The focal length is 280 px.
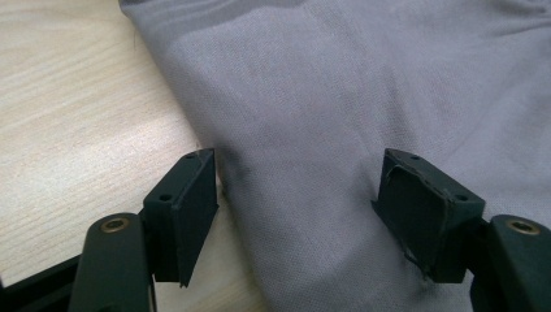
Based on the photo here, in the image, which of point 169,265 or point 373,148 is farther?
point 373,148

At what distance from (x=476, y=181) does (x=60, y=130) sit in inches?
6.32

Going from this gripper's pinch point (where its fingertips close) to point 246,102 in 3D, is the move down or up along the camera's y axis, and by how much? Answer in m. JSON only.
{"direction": "up", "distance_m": 0.024}

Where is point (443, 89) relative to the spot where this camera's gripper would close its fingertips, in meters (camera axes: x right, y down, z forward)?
(0.058, -0.033, 0.000)

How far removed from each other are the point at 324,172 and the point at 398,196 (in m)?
0.02

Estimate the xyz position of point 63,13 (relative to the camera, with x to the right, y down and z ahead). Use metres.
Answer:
(-0.102, -0.069, 0.135)

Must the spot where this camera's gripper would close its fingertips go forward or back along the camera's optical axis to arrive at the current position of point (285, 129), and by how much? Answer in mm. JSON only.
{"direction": "back", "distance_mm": 21}

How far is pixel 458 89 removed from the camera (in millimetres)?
115

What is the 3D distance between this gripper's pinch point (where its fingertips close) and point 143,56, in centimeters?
9.1

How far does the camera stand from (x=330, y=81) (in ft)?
0.33

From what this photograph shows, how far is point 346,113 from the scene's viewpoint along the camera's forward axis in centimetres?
9.8

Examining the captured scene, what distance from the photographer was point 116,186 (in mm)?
106

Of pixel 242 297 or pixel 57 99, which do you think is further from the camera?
pixel 57 99

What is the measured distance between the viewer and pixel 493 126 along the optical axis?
11.2 cm

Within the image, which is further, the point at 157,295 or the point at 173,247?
the point at 157,295

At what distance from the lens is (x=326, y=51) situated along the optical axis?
102 millimetres

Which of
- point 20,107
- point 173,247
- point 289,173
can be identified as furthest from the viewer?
point 20,107

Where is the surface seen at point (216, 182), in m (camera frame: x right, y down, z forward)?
(-0.018, 0.009, 0.090)

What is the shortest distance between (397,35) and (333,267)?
99 mm

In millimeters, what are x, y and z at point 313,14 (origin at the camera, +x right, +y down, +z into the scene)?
(15, -54, 108)

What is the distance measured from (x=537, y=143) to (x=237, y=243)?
0.12m

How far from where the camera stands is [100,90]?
0.12m

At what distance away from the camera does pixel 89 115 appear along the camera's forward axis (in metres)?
0.12

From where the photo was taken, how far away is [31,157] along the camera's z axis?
107mm

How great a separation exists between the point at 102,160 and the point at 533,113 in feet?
0.59

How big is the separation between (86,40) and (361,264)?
0.15 m

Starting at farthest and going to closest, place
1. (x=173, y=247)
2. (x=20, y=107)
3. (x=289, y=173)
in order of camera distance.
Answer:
1. (x=20, y=107)
2. (x=289, y=173)
3. (x=173, y=247)
